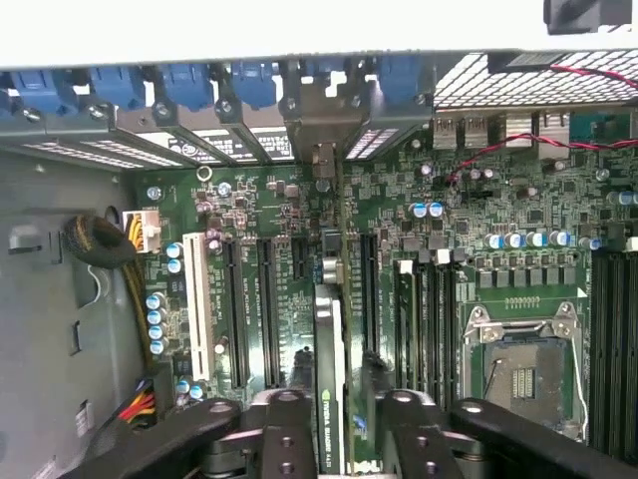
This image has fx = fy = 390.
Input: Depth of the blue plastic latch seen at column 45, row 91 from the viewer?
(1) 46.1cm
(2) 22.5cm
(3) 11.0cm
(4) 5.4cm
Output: 3
